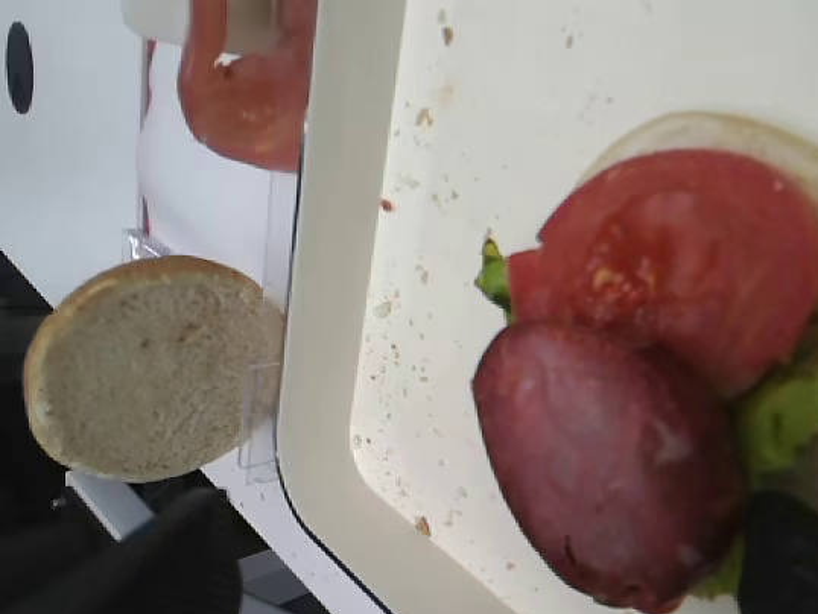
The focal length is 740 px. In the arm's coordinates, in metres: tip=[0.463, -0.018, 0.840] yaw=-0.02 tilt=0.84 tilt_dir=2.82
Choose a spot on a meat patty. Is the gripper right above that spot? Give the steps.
Meat patty: pixel (608, 465)
Spot straight below the gripper: (584, 509)
Gap right in the picture: about 0.005 m
Gap up in the picture: about 0.010 m
Picture right, in the arm's axes = (cos(yaw), sin(yaw)) = (cos(-0.02), sin(-0.02)) = (1.000, -0.020)
Picture up, in the arm's axes = (-sin(yaw), cos(yaw)) = (0.020, 1.000)
Move = gap right * picture right + gap up * picture up = 0.005 * (1.000, -0.020) + 0.010 * (0.020, 1.000) = (0.005, 0.010) m
Target = tip + move = (0.463, -0.018) + (0.005, 0.010) = (0.468, -0.008) m
Length of the move = sqrt(0.005^2 + 0.010^2) = 0.011 m
Lined up (within 0.02 m)? 0.011 < 0.02, so yes
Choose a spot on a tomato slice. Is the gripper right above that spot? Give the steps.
Tomato slice: pixel (684, 257)
Spot straight below the gripper: (584, 509)
Gap right in the picture: about 0.010 m
Gap up in the picture: about 0.046 m
Picture right, in the arm's axes = (cos(yaw), sin(yaw)) = (cos(-0.02), sin(-0.02)) = (1.000, -0.020)
Picture up, in the arm's axes = (-sin(yaw), cos(yaw)) = (0.020, 1.000)
Move = gap right * picture right + gap up * picture up = 0.010 * (1.000, -0.020) + 0.046 * (0.020, 1.000) = (0.011, 0.046) m
Target = tip + move = (0.463, -0.018) + (0.011, 0.046) = (0.474, 0.028) m
Length of the move = sqrt(0.011^2 + 0.046^2) = 0.047 m
Lined up (within 0.02 m)? 0.047 >= 0.02, so no
